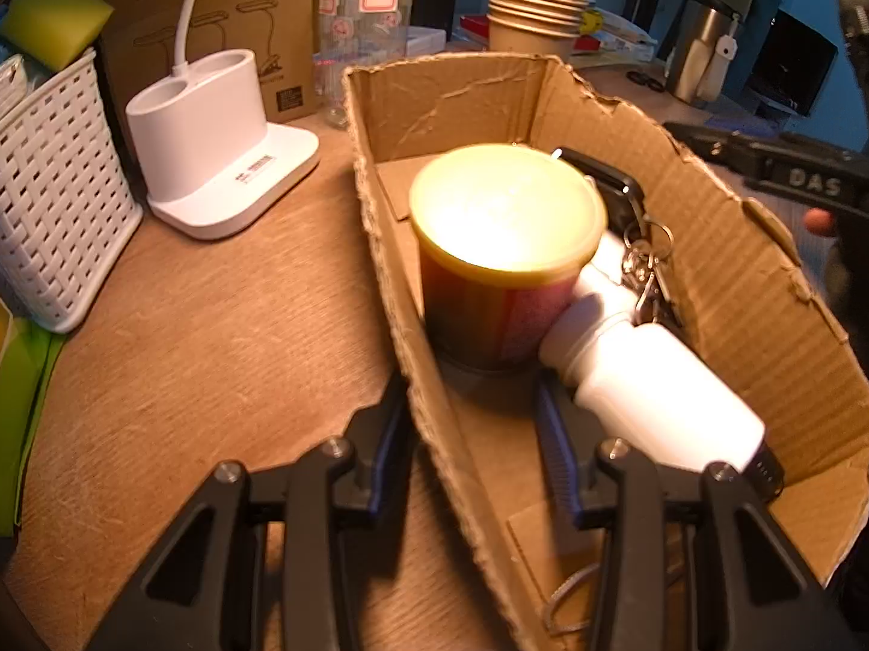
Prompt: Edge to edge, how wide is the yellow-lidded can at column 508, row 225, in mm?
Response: Something like 48mm.

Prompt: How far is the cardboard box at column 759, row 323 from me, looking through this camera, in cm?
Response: 11cm, roughly.

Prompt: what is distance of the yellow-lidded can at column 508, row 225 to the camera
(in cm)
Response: 9cm or so.

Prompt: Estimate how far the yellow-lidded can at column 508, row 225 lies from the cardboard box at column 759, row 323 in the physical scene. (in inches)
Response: Looks like 4in.

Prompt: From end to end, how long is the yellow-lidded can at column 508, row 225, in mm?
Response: Roughly 76mm at its longest.

